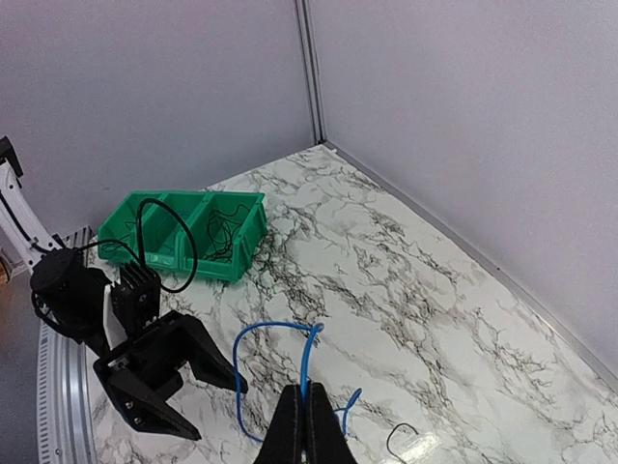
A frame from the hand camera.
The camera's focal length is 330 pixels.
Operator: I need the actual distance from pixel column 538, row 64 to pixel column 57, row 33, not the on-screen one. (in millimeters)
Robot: approx. 912 millimeters
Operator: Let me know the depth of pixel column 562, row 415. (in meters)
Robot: approx. 0.306 meters
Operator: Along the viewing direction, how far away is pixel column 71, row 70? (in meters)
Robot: approx. 0.588 meters
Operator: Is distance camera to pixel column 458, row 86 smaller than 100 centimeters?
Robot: yes
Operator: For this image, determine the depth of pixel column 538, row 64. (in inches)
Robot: approx. 12.4 inches
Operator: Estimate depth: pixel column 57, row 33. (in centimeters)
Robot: approx. 52.3 centimeters
